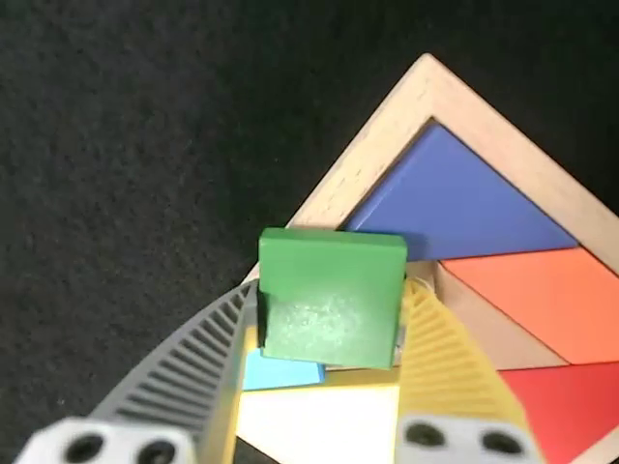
Prompt: If the camera were pointing due north, would the green square be east or west of the blue triangle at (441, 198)?
1. east 2. west
Response: 2

Prompt: Imagine a barrier running down the left edge of the frame. Which would be nearer to it sideways, the blue triangle or the green square?
1. the blue triangle 2. the green square
Response: 2

Prompt: If the items were listed from top to bottom as they appear in the image, would the green square come before the blue triangle?
1. no 2. yes
Response: 1

